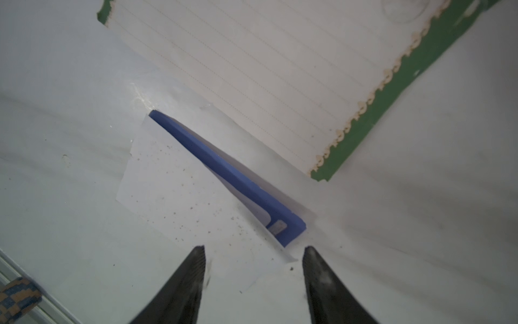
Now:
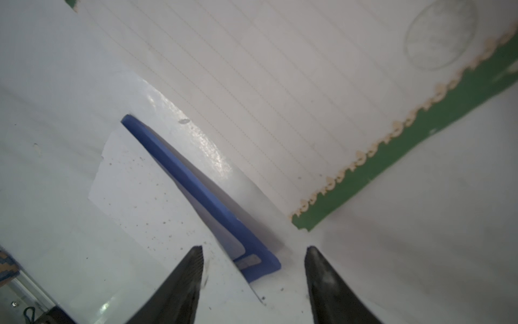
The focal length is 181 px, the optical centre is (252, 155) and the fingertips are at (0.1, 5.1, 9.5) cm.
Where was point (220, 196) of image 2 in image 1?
[242, 170]
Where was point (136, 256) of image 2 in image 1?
[164, 250]
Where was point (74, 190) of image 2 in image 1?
[102, 194]
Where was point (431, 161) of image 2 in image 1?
[420, 100]
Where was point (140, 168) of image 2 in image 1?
[167, 157]
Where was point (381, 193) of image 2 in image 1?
[384, 136]
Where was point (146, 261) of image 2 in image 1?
[175, 254]
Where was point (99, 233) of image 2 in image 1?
[126, 234]
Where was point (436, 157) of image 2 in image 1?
[424, 95]
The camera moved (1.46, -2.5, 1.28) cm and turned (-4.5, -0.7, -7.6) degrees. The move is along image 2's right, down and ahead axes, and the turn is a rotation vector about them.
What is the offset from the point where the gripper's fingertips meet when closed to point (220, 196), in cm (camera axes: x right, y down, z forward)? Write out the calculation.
Match in image 1: (242, 170)
Lens distortion: small
With the camera's turn undone = (242, 170) rotated by (4.5, 0.7, 7.6) degrees = (243, 154)
Shift in y = 154 - 196 = -42 px
Pixels from centre = 154 - 155 = -1 px
Depth = (focal length · move down - pixels from centre · move ahead) / shift = (181 · (-2.5) - (-1) · 1.28) / (-42) = (-452.5 - (-1.28)) / (-42) = -451.22 / (-42) = 10.7 cm
Right of the camera = (x - centre x) · depth / focal length = (220 - 252) · 10.7 / 181 = -1.9 cm
Down from the camera = (y - centre y) · depth / focal length = (196 - 155) · 10.7 / 181 = 2.4 cm
From the fingertips = (right, down, depth) - fingertips = (-1.9, 2.4, 10.7) - (0.1, 5.1, 9.5) = (-2.0, -2.7, 1.2) cm
Between the fingers? no
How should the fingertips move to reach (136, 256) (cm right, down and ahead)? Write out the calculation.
Match in image 1: (164, 250)
Lens distortion: small
With the camera's turn undone = (164, 250) rotated by (4.5, 0.7, 7.6) degrees = (159, 220)
Shift in y = 220 - 256 = -36 px
Pixels from centre = 220 - 155 = 65 px
Depth = (focal length · move down - pixels from centre · move ahead) / shift = (181 · (-2.5) - 65 · 1.28) / (-36) = (-452.5 - 83.2) / (-36) = -535.7 / (-36) = 14.9 cm
Right of the camera ≈ -9.6 cm
Down from the camera ≈ 7.7 cm
From the fingertips = (right, down, depth) - fingertips = (-9.6, 7.7, 14.9) - (0.1, 5.1, 9.5) = (-9.7, 2.6, 5.4) cm
Between the fingers? no
